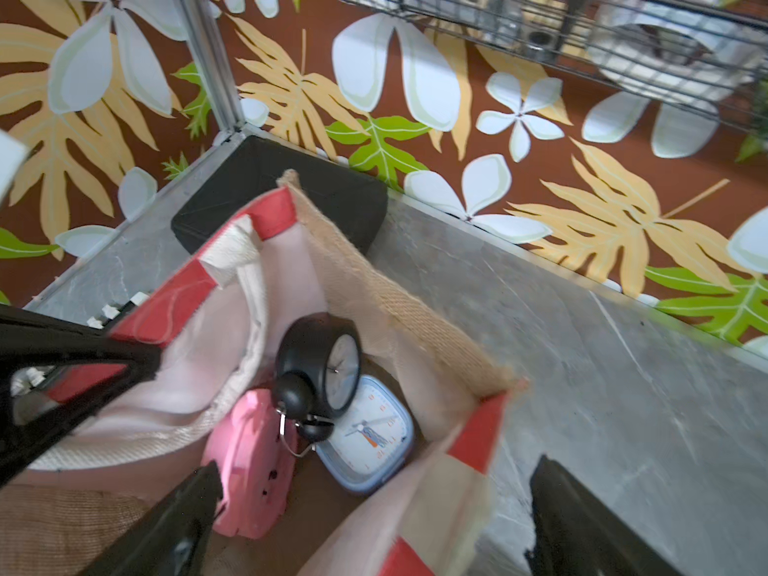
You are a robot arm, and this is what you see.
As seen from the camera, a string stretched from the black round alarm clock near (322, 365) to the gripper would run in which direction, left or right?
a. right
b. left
a
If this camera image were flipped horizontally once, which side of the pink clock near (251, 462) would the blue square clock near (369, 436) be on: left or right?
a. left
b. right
a
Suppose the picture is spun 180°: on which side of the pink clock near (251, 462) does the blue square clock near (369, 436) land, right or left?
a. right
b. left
b
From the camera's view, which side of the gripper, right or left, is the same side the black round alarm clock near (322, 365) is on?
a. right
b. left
b
